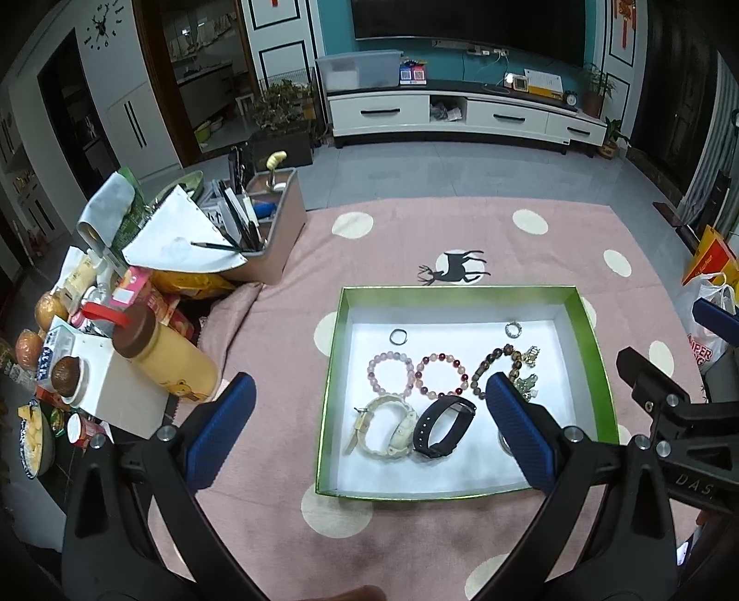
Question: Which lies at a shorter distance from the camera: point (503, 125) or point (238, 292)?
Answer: Point (238, 292).

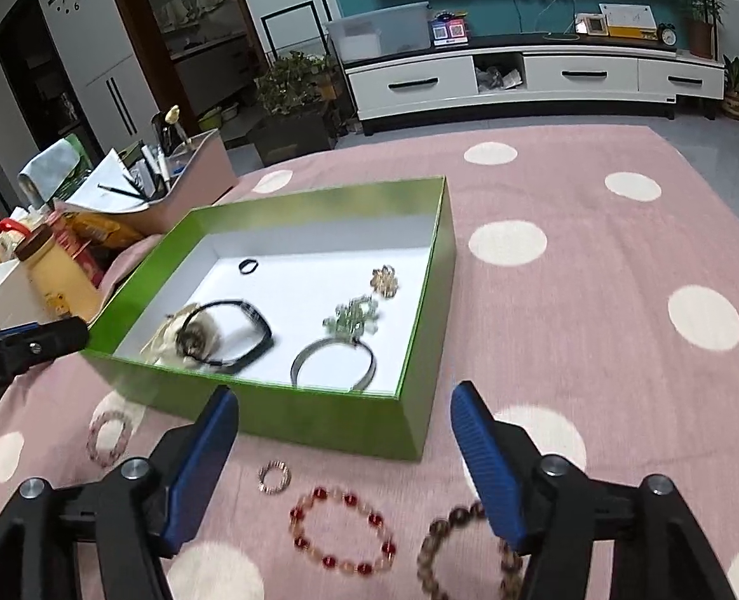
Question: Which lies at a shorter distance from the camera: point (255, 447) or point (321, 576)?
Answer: Point (321, 576).

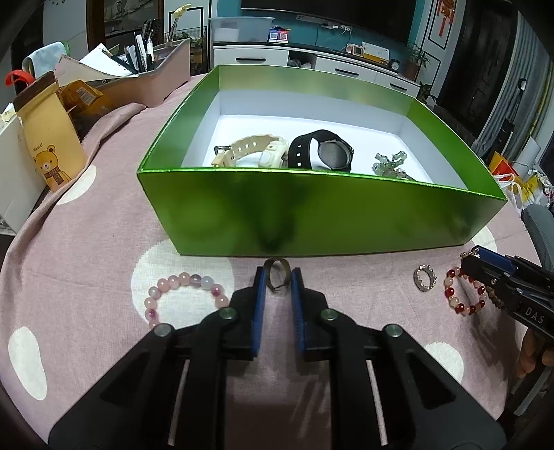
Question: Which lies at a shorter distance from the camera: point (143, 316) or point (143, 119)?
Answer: Point (143, 316).

